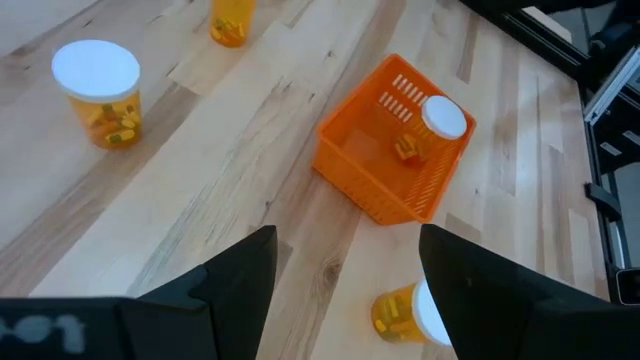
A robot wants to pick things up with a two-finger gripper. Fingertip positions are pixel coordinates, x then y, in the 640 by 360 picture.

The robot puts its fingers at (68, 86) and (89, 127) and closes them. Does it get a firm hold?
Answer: No

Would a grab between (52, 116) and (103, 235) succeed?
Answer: No

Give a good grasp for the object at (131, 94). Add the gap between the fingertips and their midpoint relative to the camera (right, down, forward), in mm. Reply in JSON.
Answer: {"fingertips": [[45, 105], [159, 93]], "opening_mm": 67, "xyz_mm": [-147, -57, 219]}

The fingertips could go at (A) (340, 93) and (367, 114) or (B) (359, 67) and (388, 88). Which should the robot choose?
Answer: A

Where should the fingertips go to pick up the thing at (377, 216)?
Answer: [[335, 99], [359, 119]]

